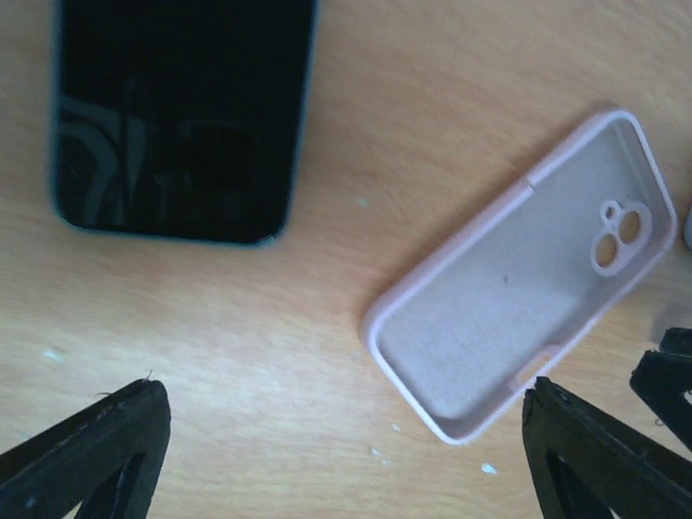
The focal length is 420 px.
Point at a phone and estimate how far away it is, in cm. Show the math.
Position in the image: (181, 94)
Edges: (52, 113), (303, 123)
Span in pixels = sqrt((303 - 52)^2 + (123 - 113)^2) = 251 px
Actual span ≈ 7.2 cm
Depth = focal length * actual span / span in pixels = 420 * 7.2 / 251 = 12.0 cm
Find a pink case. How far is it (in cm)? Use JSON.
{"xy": [479, 321], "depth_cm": 18.5}
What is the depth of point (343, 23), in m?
0.143
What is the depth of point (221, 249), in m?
0.144
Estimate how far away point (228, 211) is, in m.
0.136
